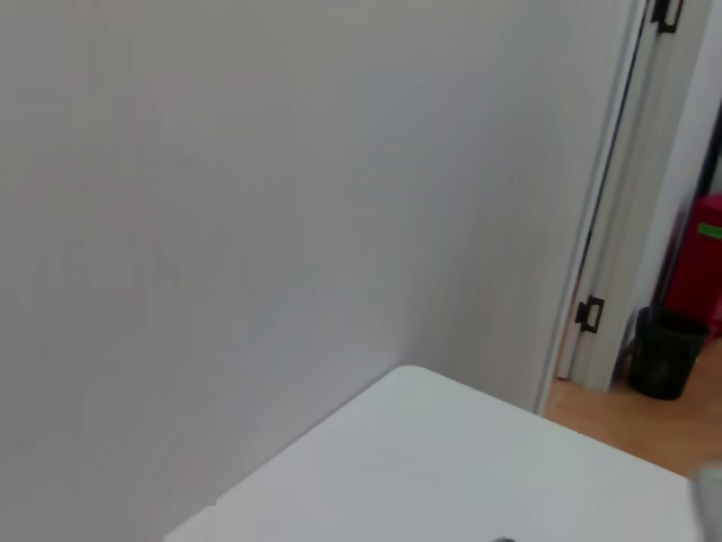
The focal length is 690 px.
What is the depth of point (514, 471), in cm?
65.6
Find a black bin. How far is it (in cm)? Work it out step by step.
Position in the image: (670, 339)
Edges: (642, 393), (678, 313)
Size in pixels = √((678 − 642)² + (393 − 313)²) = 88 px
Physical size ≈ 30.0 cm
Depth = focal length × physical size / size in pixels = 690 × 30.0 / 88 = 235.2 cm
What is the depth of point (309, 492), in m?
0.599
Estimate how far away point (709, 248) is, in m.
2.407
